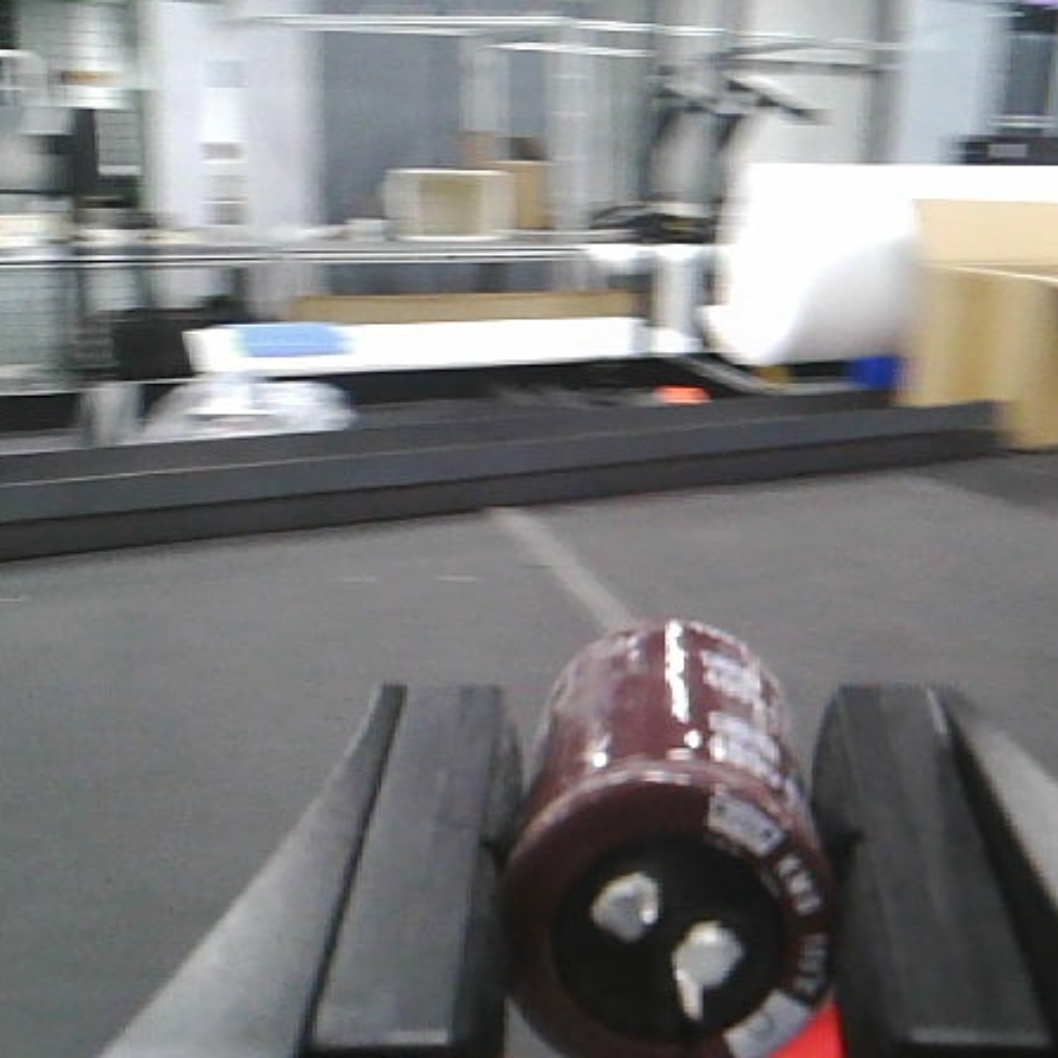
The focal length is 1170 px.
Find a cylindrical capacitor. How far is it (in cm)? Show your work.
Location: (668, 881)
Edge pixels: (517, 839), (815, 839)
Span in the image = 815 - 517 = 298 px
Actual span ~ 2.4 cm
Distance from the camera = focal length * actual span / span in the image = 1170 * 2.4 / 298 = 9.4 cm
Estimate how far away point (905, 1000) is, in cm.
7.5
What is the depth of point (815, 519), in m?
1.295
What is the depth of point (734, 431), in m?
1.577
